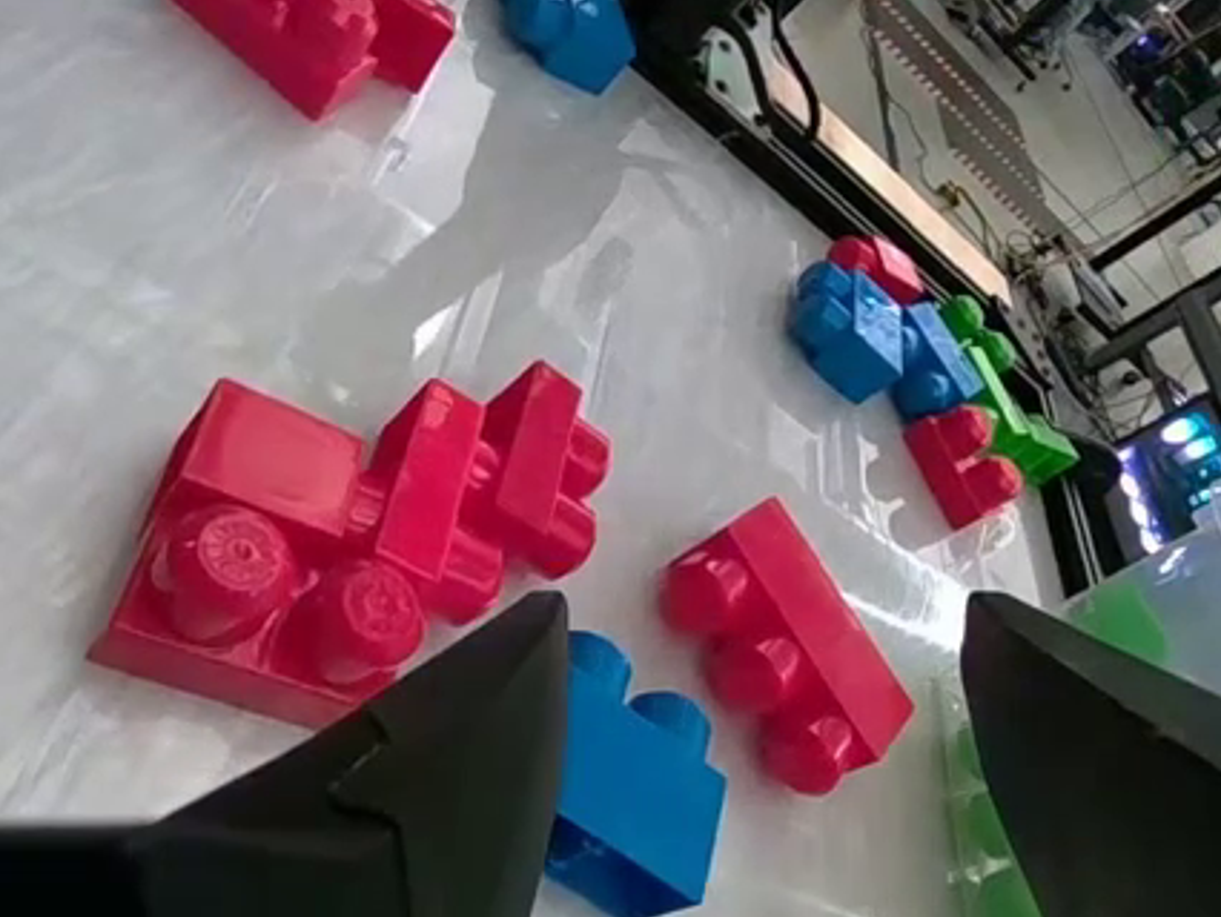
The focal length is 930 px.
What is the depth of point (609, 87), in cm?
49.3
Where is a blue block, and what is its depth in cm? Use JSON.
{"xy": [640, 783], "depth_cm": 24.3}
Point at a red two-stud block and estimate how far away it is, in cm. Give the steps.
Position in the image: (310, 548)
Edges: (158, 486), (496, 595)
Span in the image = √((496 − 158)² + (595 − 486)²) = 355 px
Actual span ≈ 8.5 cm
Distance from the camera = focal length × actual span / span in the image = 930 × 8.5 / 355 = 22.3 cm
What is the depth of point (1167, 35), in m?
4.445
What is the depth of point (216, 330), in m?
0.263
